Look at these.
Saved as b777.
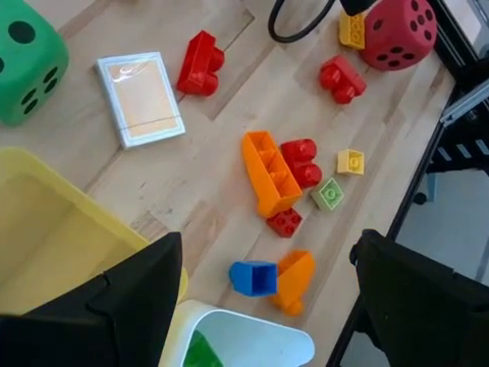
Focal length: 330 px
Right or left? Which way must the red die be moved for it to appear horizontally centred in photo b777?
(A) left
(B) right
(A)
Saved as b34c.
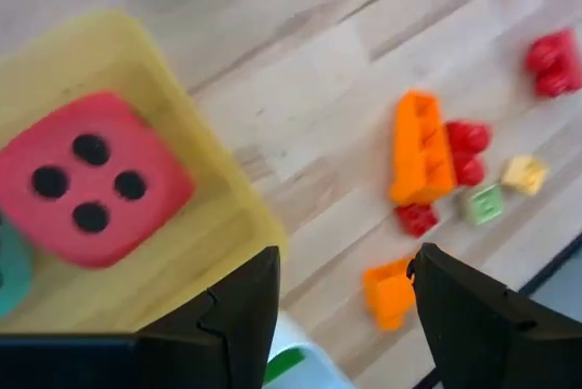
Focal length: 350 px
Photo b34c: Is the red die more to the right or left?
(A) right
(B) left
(B)
